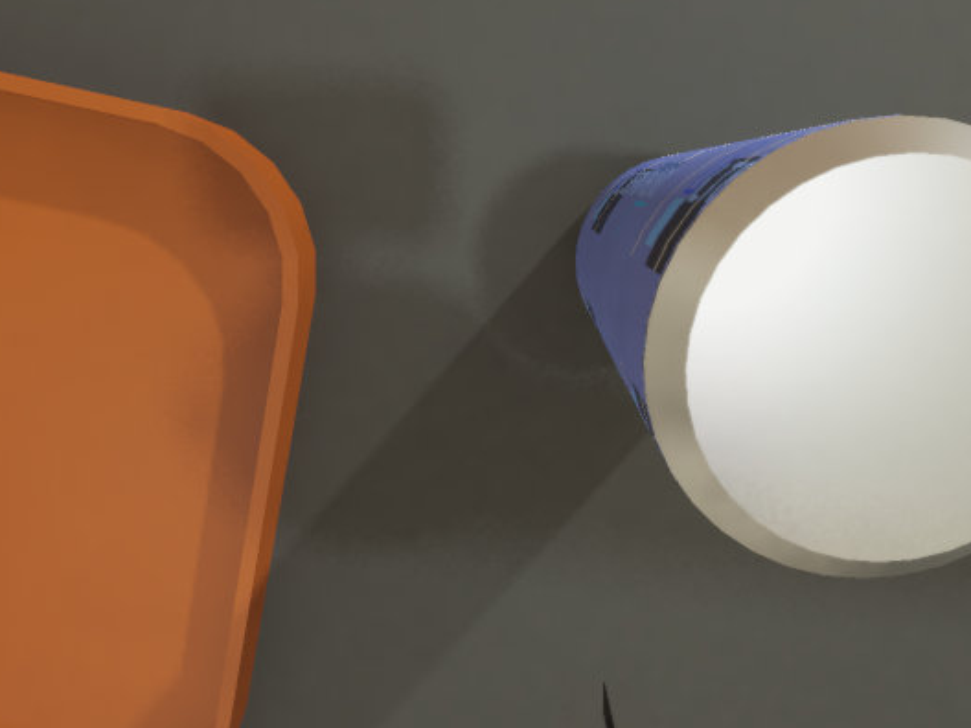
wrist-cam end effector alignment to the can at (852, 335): right: 0.026 meters, then up: 0.046 meters
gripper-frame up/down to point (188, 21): up: 0.107 meters
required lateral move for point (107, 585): left
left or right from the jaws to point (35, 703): left
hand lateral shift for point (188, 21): left: 0.093 meters
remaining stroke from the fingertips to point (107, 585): 0.136 meters
